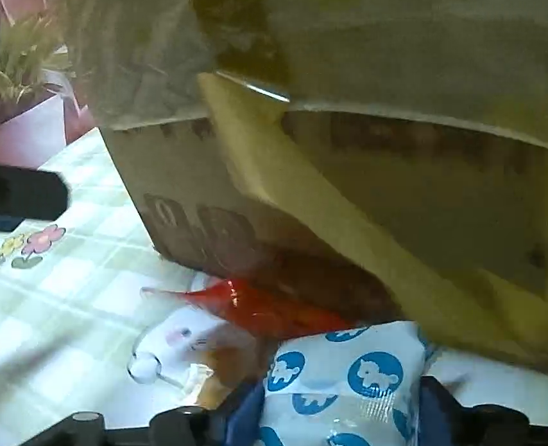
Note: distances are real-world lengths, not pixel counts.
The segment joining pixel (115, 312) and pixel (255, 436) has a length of 16.7 centimeters.
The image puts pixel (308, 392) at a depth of 12.1 centimeters.
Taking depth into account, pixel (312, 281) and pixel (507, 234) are 9.5 centimeters apart.
